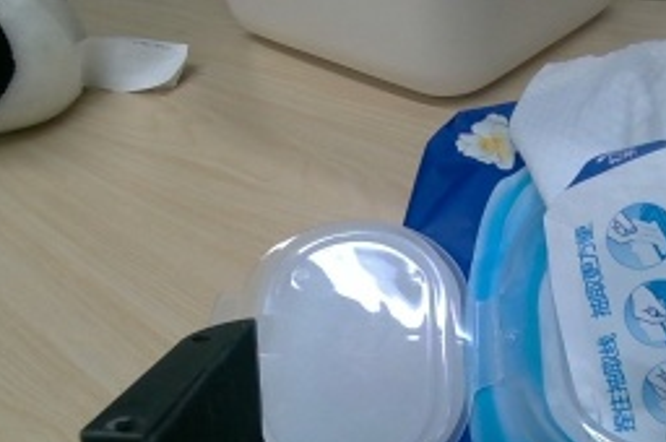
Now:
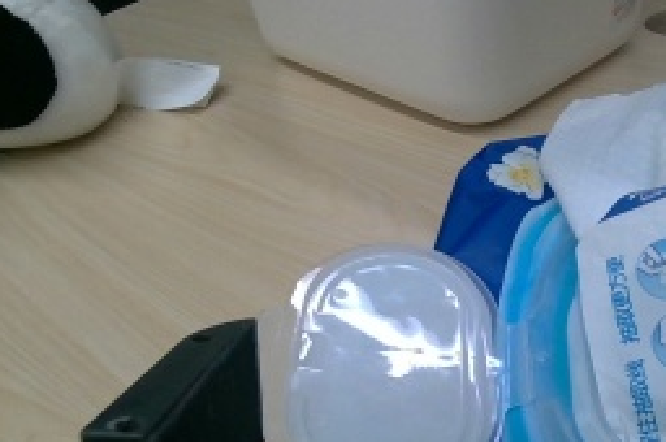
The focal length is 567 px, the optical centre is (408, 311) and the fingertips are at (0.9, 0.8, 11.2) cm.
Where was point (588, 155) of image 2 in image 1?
[559, 120]
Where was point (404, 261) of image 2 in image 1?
[370, 238]
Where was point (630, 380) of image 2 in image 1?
[602, 357]
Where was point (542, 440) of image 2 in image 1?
[512, 422]
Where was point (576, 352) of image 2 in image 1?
[547, 328]
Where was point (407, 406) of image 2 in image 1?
[371, 390]
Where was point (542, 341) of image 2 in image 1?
[512, 318]
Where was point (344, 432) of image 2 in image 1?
[305, 420]
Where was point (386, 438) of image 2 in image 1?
[348, 424]
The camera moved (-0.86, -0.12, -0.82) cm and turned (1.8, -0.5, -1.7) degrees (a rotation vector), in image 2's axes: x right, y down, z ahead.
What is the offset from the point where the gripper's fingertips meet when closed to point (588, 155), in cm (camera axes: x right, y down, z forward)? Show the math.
Same point in image 1: (559, 120)
Lens distortion: small
Without the rotation = (559, 120) rotated by (-1.8, 0.5, 1.7) degrees = (568, 144)
Parallax in x = 568 - 588 = -20 px
Pixels from centre = 568 - 408 = 160 px
Depth = (focal length × move right - pixels from centre × move ahead) / parallax = (567 × (-0.86) - 160 × (-0.82)) / (-20) = (-487.62 - (-131.2)) / (-20) = -356.42 / (-20) = 17.8 cm
Right of the camera = (x - centre x) × depth / focal length = (588 - 408) × 17.8 / 567 = 5.7 cm
Down from the camera = (y - centre y) × depth / focal length = (155 - 311) × 17.8 / 567 = -4.9 cm
Offset = (right, down, depth) - fingertips = (5.7, -4.9, 17.8) - (0.9, 0.8, 11.2) = (4.8, -5.7, 6.6) cm
Between the fingers? no
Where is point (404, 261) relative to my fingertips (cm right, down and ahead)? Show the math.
Same point in image 1: (370, 238)
Lens distortion: small
Without the rotation = (370, 238) rotated by (-1.8, 0.5, 1.7) degrees = (377, 255)
Parallax in x = 377 - 404 = -27 px
Pixels from centre = 377 - 408 = -31 px
Depth = (focal length × move right - pixels from centre × move ahead) / parallax = (567 × (-0.86) - (-31) × (-0.82)) / (-27) = (-487.62 - 25.42) / (-27) = -513.04 / (-27) = 19.0 cm
Right of the camera = (x - centre x) × depth / focal length = (404 - 408) × 19.0 / 567 = -0.1 cm
Down from the camera = (y - centre y) × depth / focal length = (261 - 311) × 19.0 / 567 = -1.7 cm
Offset = (right, down, depth) - fingertips = (-0.1, -1.7, 19.0) - (0.9, 0.8, 11.2) = (-1.0, -2.5, 7.8) cm
Between the fingers? no
